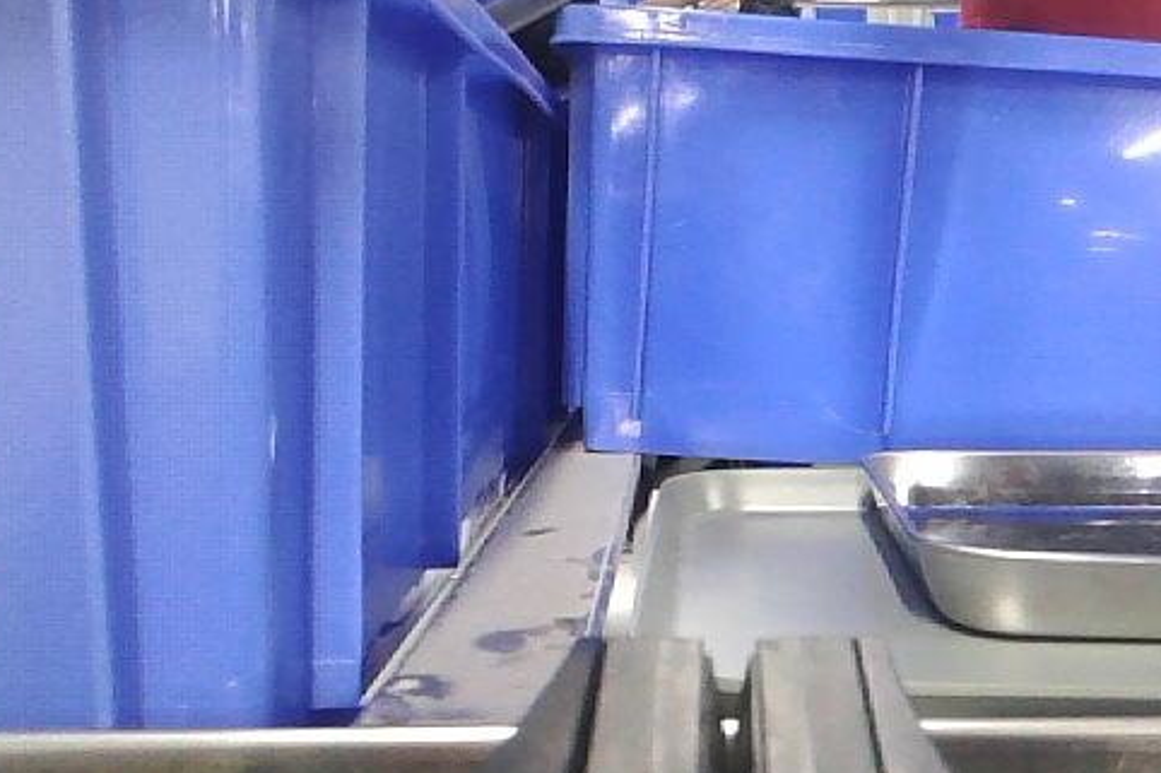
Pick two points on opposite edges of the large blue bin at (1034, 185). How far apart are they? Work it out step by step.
True size: about 16.7 cm
Opposite edges: (1034, 34), (1034, 446)
Size in pixels = 446 - 34 = 412 px
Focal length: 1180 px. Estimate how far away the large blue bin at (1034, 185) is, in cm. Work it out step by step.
Depth = focal length * true size / size in pixels = 1180 * 16.7 / 412 = 47.8 cm
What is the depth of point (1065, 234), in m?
0.49
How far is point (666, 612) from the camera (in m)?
0.40
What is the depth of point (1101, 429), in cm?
50.3
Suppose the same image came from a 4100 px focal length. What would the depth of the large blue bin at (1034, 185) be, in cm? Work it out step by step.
Depth = focal length * true size / size in pixels = 4100 * 16.7 / 412 = 166.2 cm
